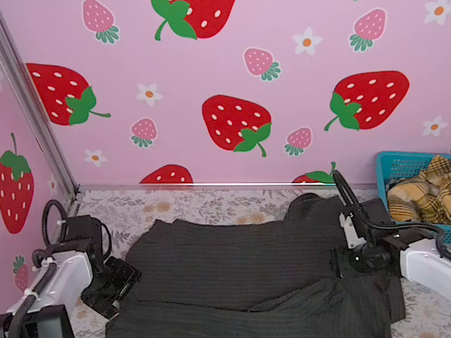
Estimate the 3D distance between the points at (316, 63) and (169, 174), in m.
0.518
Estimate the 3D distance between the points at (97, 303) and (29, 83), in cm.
54.8
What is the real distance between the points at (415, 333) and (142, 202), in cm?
77.0
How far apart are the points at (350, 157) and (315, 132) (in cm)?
12.7
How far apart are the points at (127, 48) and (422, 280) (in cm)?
78.0
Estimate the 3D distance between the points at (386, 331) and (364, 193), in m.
0.430
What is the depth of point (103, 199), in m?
1.212
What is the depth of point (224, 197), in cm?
121.4
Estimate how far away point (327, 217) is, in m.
1.129
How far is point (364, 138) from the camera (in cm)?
114.4
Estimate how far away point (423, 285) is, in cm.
64.4
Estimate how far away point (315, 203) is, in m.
1.154
